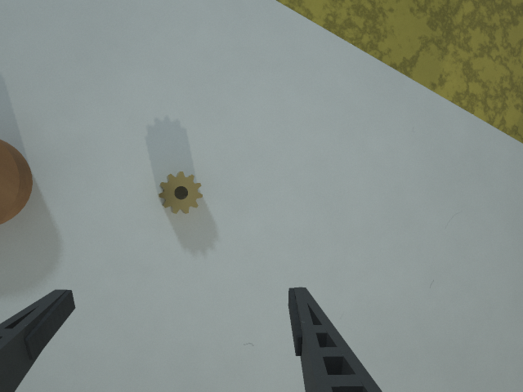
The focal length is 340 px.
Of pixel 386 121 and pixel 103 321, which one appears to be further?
pixel 386 121

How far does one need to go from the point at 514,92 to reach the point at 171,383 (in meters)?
1.847

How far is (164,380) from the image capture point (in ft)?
0.710

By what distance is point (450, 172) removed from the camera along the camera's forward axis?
29.2 centimetres

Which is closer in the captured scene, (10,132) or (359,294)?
(10,132)

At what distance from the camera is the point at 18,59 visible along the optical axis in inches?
7.54

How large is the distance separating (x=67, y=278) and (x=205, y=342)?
0.308 ft

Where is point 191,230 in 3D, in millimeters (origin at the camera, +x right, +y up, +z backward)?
(-45, -22, -222)

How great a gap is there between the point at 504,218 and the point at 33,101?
0.378 m

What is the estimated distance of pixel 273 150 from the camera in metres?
0.240

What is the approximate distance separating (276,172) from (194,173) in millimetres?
56

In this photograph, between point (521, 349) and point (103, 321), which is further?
point (521, 349)

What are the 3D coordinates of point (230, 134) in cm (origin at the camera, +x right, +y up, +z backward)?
(-2.1, 4.1, -23.0)

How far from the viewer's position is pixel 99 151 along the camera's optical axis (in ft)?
0.671

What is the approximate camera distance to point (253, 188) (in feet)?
0.773

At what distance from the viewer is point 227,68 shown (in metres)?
0.230

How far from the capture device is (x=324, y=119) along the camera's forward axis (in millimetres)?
253
